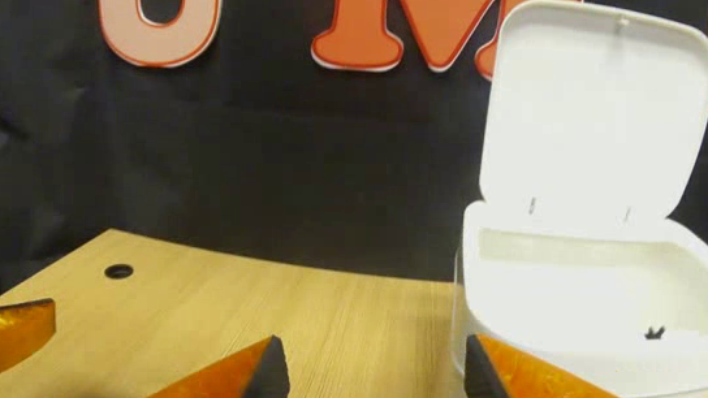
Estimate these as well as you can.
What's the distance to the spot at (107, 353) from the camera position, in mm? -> The depth is 444 mm.
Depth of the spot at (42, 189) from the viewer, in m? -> The camera is 0.683 m from the spot at (42, 189).
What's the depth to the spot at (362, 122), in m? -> Maybe 0.549 m.
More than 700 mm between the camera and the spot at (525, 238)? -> no
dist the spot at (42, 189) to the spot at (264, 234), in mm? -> Somewhere around 501 mm.
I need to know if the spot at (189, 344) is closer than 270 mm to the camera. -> no
